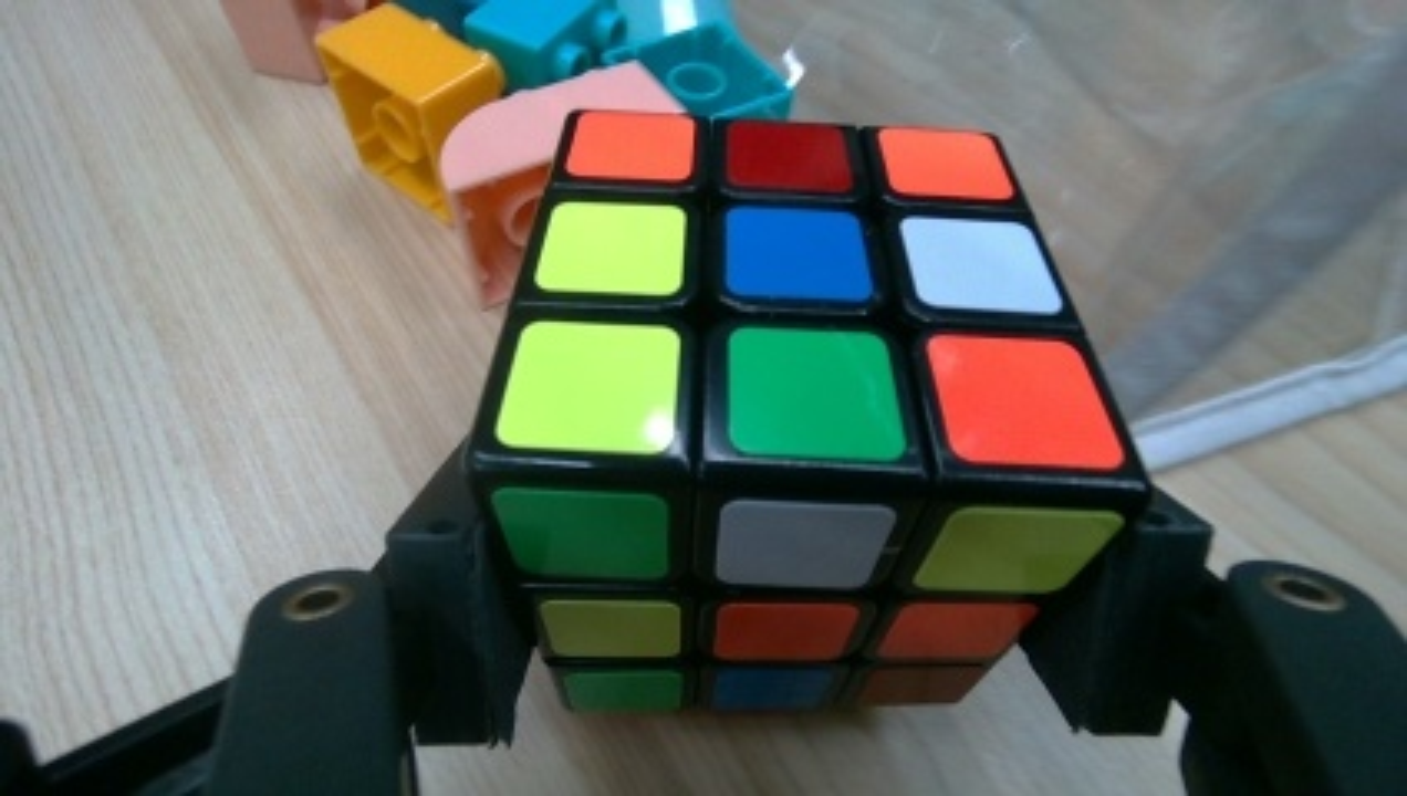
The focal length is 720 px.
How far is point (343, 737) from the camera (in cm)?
4.9
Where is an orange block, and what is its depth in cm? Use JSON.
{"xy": [409, 101], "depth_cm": 13.6}
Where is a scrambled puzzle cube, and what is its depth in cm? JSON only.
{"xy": [798, 379], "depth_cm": 6.9}
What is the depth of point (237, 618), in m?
0.11
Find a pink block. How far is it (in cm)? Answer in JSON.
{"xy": [502, 184], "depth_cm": 12.7}
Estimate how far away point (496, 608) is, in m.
0.07
